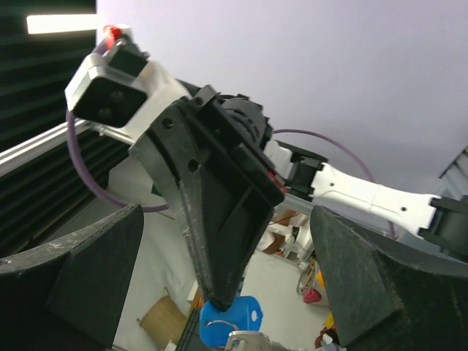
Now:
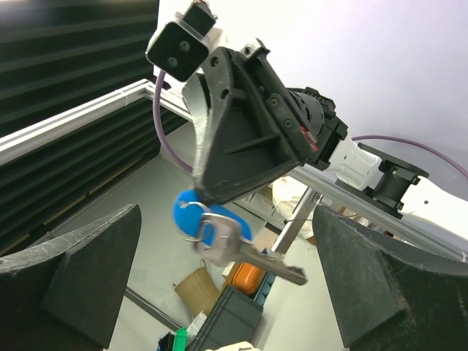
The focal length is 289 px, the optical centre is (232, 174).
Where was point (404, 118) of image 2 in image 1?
[318, 125]
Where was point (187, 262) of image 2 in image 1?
[150, 292]
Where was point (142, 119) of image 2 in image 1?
[85, 153]
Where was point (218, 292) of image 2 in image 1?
[185, 319]
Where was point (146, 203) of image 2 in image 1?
hidden
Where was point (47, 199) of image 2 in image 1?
out of view
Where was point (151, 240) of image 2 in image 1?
hidden
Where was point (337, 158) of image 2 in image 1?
hidden
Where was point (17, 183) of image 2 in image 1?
out of view
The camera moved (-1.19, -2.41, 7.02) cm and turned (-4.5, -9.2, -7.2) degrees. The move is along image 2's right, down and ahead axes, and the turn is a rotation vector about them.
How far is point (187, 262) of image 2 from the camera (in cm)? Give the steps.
In image 1: (150, 292)
Lens distortion: small
With the camera's turn undone = (150, 292) rotated by (4.5, 9.2, 7.2) degrees = (188, 255)
Disparity in y = 255 - 262 = -7 px, too small to triangulate
Depth by eye ≈ 271.3 cm
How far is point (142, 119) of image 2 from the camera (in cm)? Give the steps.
In image 1: (85, 153)
Lens distortion: small
With the camera's turn undone = (85, 153) rotated by (4.5, 9.2, 7.2) degrees = (143, 118)
Disparity in x = 143 - 142 = 1 px, too small to triangulate
Depth by eye ≈ 317.7 cm
